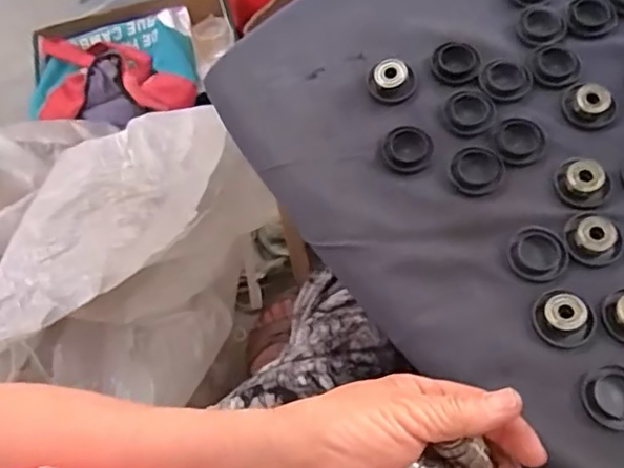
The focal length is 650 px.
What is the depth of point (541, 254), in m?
0.38
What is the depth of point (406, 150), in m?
0.42
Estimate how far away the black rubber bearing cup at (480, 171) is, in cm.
41.0
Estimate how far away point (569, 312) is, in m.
0.36
